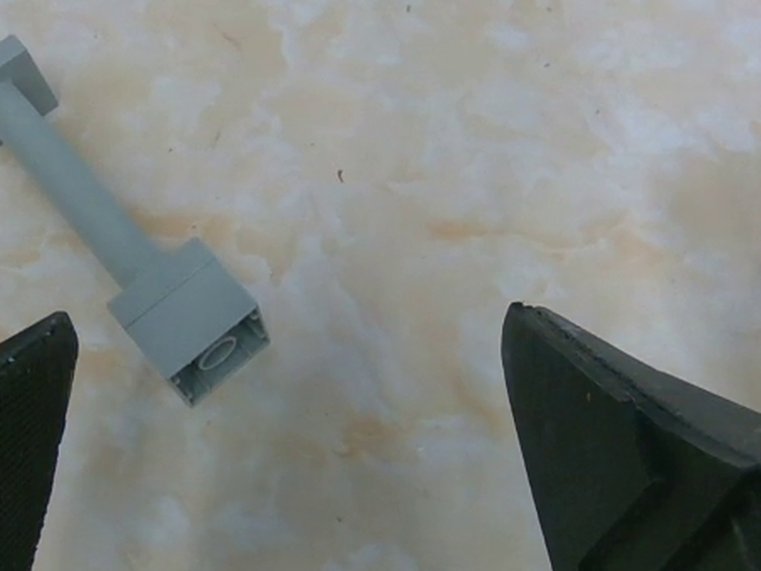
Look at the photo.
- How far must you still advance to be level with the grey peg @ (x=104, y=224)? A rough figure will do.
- 6 cm
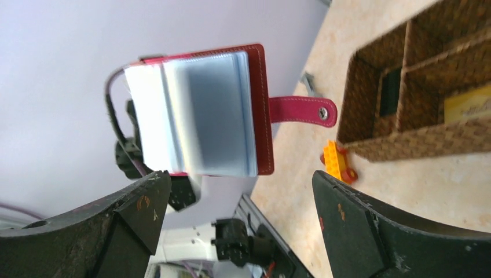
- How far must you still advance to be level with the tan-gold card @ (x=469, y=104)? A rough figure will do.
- 16 cm
